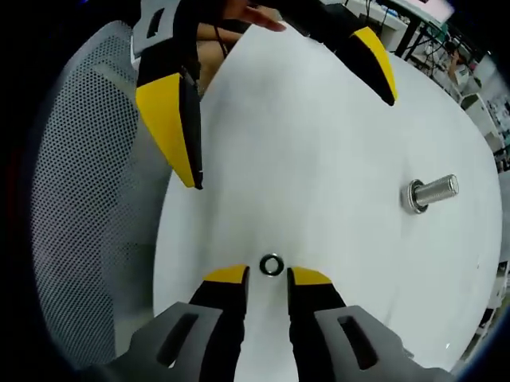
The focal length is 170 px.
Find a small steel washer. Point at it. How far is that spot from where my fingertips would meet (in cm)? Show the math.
Where the fingertips would meet: pixel (266, 271), depth ≈ 12.5 cm
Small steel washer: pixel (271, 265), depth ≈ 12.6 cm
Ahead = object depth - fingertip depth = 12.6 - 12.5 = 0.1 cm
Right of the fingertips ≈ 0.4 cm
Down from the fingertips ≈ -0.6 cm
Total distance = √(ahead² + right² + down²) = √(0.1² + 0.4² + (-0.6)²) = 0.7 cm
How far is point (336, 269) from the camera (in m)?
0.122
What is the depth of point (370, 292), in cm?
11.4
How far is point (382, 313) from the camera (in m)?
0.107
